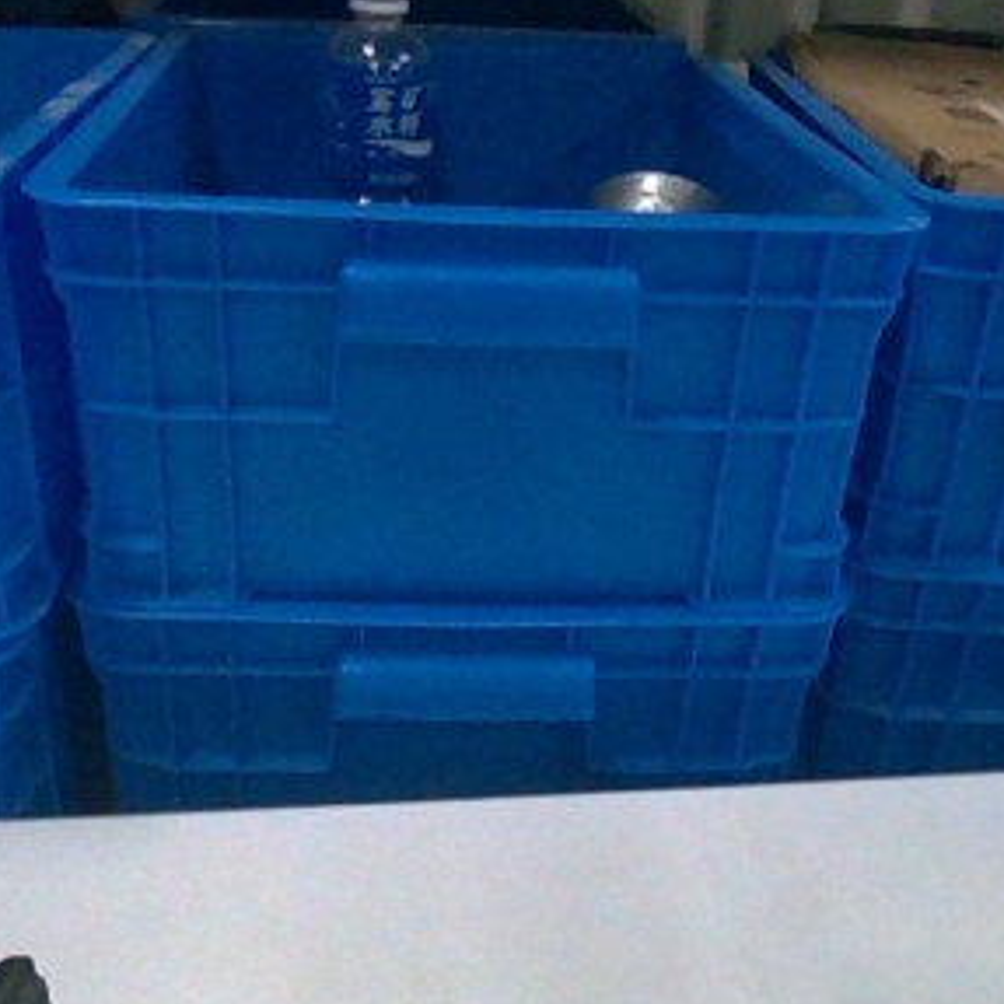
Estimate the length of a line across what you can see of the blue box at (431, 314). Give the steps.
Physical span: about 29.2 cm
Edges: (71, 314), (886, 314)
Span in the image = 886 - 71 = 815 px
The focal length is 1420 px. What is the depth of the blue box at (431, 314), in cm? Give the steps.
Distance = focal length * physical span / span in the image = 1420 * 29.2 / 815 = 50.9 cm
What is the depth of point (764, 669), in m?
0.589
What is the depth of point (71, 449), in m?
0.557
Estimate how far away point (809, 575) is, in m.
0.574
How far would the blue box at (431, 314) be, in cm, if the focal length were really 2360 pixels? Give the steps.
Distance = focal length * physical span / span in the image = 2360 * 29.2 / 815 = 84.6 cm
